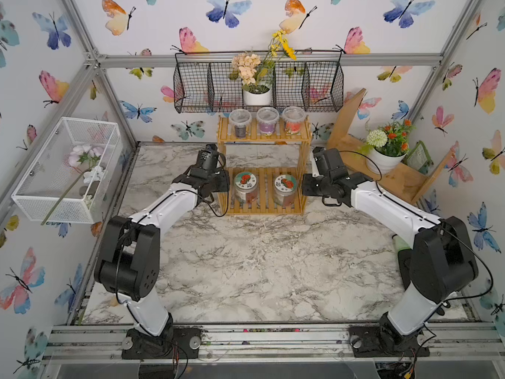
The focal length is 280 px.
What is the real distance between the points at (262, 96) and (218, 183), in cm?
32.8
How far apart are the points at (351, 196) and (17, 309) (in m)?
0.832
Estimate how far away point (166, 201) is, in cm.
58.0
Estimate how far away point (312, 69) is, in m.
0.963
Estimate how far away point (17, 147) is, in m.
0.688
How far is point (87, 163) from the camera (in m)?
0.753
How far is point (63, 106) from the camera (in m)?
0.785
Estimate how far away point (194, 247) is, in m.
0.932
